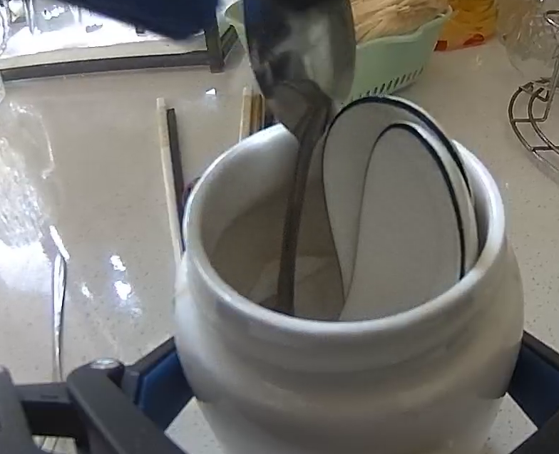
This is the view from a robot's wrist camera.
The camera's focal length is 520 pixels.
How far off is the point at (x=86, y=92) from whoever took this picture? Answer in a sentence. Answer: The estimated depth of the point at (x=86, y=92) from the camera is 43.7 cm.
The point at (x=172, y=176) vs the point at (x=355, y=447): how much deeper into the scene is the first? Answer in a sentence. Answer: The point at (x=172, y=176) is farther from the camera than the point at (x=355, y=447) by 23.8 cm.
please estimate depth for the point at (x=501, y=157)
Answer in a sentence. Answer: The estimated depth of the point at (x=501, y=157) from the camera is 30.7 cm.
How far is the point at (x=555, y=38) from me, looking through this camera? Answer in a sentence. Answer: The range from the camera to the point at (x=555, y=38) is 29.4 cm.
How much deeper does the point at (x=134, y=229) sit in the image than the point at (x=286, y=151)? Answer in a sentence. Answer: With the point at (x=286, y=151) set to zero depth, the point at (x=134, y=229) sits at 18.5 cm.
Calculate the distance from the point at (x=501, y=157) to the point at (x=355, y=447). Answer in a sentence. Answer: The point at (x=355, y=447) lies at a distance from the point at (x=501, y=157) of about 26.9 cm.
